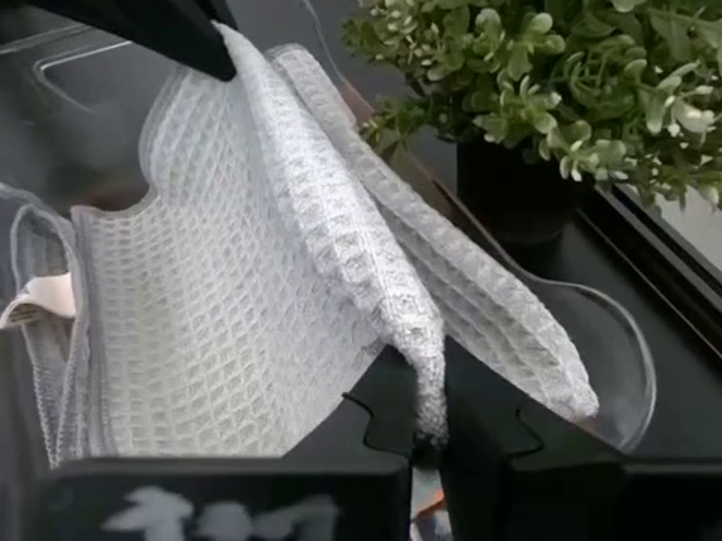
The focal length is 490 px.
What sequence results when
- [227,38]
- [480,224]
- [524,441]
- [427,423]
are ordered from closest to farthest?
[524,441] < [427,423] < [227,38] < [480,224]

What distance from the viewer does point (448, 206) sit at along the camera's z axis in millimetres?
292

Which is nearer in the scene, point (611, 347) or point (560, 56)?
point (560, 56)

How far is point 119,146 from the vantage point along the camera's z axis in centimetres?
26.7

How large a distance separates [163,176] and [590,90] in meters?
0.184

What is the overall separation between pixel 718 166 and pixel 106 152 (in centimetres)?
27.8

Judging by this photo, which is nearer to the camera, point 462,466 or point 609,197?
point 462,466

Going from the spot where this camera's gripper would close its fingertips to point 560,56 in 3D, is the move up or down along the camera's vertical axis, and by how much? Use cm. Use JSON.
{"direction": "up", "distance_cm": 8.0}

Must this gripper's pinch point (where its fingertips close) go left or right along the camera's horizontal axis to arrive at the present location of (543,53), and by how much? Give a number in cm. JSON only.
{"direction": "right", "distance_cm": 3.8}

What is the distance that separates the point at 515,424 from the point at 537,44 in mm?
111

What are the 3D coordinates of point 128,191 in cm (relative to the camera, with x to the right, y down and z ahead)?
(-12.8, -4.4, 27.1)

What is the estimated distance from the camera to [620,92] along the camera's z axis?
13.4 centimetres

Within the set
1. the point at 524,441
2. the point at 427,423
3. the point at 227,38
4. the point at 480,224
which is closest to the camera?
the point at 524,441

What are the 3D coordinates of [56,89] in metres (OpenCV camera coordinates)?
(-0.149, -0.089, 0.240)

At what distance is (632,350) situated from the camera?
0.236m

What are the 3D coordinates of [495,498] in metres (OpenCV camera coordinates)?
(0.017, 0.029, 0.062)

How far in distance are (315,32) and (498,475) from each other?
435 millimetres

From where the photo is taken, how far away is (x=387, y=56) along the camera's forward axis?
180 mm

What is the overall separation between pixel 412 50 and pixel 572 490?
0.153 meters

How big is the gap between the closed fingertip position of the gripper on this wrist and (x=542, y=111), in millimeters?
81

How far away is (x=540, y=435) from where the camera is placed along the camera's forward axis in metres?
0.062

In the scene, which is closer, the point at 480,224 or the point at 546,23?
the point at 546,23

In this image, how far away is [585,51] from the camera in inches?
5.31

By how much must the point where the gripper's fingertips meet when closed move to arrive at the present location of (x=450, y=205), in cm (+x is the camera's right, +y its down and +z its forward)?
(4.1, -5.9, 18.3)

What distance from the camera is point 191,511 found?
35mm

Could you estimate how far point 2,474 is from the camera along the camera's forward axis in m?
0.210

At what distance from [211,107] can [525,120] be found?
0.137 metres
